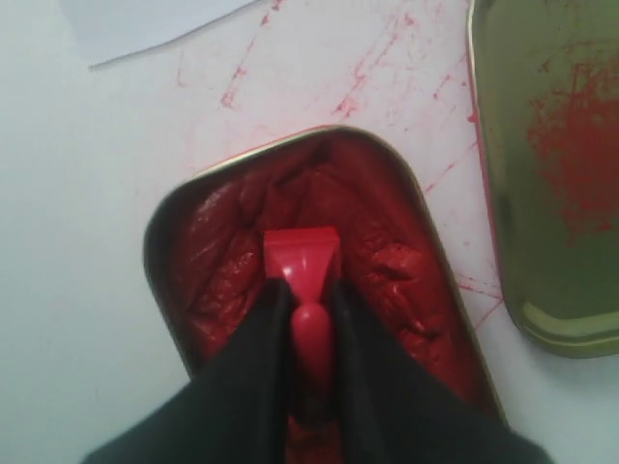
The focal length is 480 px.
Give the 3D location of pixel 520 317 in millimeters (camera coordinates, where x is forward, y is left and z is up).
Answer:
(158, -70, -35)

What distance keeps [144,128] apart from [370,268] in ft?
0.28

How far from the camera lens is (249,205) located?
146mm

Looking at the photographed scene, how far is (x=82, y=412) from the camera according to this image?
16.0cm

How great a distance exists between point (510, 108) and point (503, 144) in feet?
0.04

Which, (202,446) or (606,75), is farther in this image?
(606,75)

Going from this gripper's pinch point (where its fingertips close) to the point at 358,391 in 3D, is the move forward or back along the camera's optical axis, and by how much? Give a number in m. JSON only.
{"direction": "back", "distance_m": 0.045}

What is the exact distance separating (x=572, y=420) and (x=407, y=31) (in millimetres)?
144

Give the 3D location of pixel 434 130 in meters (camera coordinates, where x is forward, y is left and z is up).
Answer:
(0.156, -0.041, 0.027)

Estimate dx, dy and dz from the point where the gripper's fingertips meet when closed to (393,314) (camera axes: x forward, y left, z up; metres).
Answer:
(0.032, -0.027, -0.001)

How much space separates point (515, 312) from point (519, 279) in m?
0.01

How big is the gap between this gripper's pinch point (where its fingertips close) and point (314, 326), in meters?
0.02

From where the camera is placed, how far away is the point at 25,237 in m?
0.15

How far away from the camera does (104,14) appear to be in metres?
0.15

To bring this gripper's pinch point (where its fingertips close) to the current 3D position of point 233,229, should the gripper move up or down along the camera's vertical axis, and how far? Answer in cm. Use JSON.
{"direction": "up", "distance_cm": 2.7}

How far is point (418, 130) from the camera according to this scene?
6.13 inches

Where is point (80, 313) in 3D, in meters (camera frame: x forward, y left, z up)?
(0.157, 0.074, -0.033)

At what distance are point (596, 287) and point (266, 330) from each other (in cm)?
12.3

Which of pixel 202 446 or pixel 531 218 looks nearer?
pixel 202 446

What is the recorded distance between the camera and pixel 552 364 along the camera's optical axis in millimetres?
165

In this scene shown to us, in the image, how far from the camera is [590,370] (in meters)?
0.17

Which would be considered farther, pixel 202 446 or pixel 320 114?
pixel 320 114

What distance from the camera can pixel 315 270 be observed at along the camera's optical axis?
0.12 metres

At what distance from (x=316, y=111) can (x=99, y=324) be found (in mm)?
100

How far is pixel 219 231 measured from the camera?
0.15 metres
